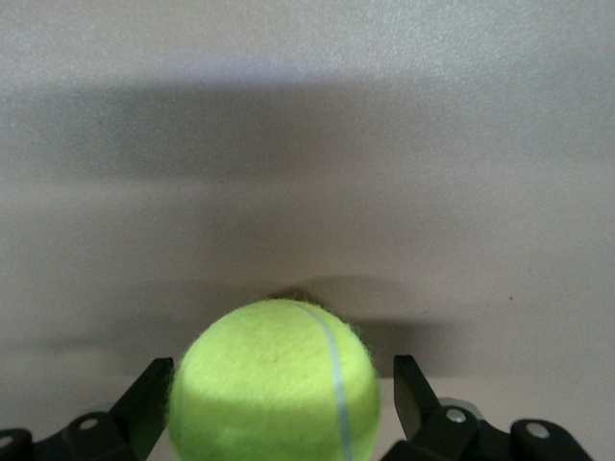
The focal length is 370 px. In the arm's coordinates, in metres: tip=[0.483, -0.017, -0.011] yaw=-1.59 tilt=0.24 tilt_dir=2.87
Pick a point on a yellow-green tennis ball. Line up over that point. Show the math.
Yellow-green tennis ball: pixel (276, 384)
Where the gripper would land: (285, 367)
Offset right in the image ≈ 0.004 m
Offset up in the image ≈ 0.034 m, after correcting for the viewing angle (in raw pixels, the point is below the landing spot)
Image right, in the arm's axes = (cos(yaw), sin(yaw)) = (cos(-1.59), sin(-1.59)) = (-0.019, -1.000)
Image up, in the arm's axes = (-sin(yaw), cos(yaw)) = (1.000, -0.019)
Move = offset right × image right + offset up × image up = 0.004 × (-0.019, -1.000) + 0.034 × (1.000, -0.019) = (0.034, -0.005) m
New position = tip + move = (0.483, -0.017) + (0.034, -0.005) = (0.517, -0.022) m
Length of the move = √(0.034² + (-0.005)²) = 0.034 m
Lined up before the move (within 0.02 m)? 0.034 ≥ 0.02, so no
